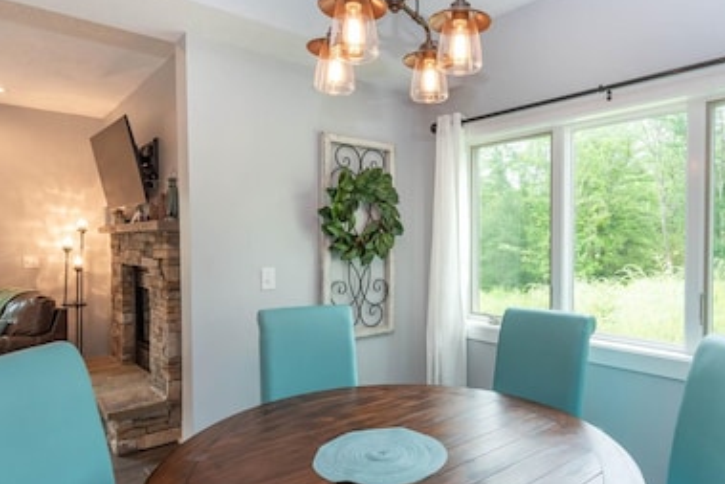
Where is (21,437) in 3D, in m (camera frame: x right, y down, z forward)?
(-0.79, 0.47, 1.30)

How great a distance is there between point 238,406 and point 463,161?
1.93 m

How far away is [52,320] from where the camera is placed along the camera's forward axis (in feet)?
14.6

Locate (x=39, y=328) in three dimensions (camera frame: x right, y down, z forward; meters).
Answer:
(-2.48, 0.70, 4.34)

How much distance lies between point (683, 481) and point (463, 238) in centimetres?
191

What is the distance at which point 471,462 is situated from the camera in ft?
4.22

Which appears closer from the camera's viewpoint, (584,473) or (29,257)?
(584,473)

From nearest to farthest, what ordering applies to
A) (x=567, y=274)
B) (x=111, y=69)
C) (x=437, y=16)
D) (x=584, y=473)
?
(x=584, y=473)
(x=437, y=16)
(x=567, y=274)
(x=111, y=69)

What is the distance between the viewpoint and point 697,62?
6.68ft

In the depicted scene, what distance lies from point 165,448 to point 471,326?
2.22 meters

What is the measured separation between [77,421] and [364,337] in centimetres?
196

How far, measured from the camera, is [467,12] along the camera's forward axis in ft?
4.89

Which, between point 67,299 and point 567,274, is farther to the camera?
point 67,299

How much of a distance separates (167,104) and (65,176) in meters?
2.51

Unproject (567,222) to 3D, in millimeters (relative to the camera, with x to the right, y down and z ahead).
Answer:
(1136, -102, 2680)

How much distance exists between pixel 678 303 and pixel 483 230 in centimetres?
136

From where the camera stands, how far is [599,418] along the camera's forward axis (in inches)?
92.4

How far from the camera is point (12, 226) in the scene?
5.54m

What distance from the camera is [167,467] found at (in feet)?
4.43

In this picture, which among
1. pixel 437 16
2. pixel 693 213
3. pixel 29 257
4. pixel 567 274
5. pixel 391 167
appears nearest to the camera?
pixel 437 16

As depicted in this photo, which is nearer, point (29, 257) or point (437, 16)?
point (437, 16)

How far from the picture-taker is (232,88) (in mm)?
2845

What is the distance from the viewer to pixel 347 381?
2.29 meters
